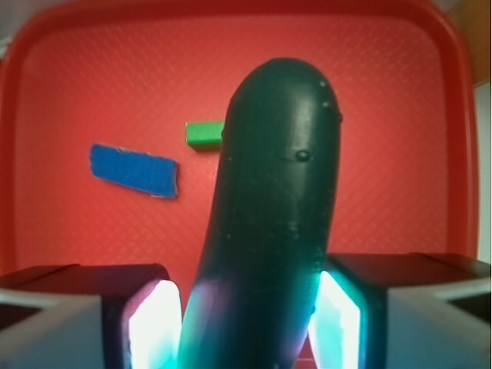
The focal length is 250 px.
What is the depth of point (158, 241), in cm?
21.4
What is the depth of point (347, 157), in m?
0.208
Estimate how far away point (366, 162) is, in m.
0.207
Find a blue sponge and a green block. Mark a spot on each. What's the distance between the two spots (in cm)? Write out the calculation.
Blue sponge: pixel (134, 170), depth ≈ 21.4 cm
Green block: pixel (204, 134), depth ≈ 19.1 cm
Gap in the image plane ≈ 6.7 cm
Depth gap = 21.4 − 19.1 = 2.3 cm
Straight-line distance = √(gap in the image plane² + depth gap²) = √(6.7² + 2.3²) = 7.1 cm
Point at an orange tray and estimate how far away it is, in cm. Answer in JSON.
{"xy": [399, 115], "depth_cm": 20.6}
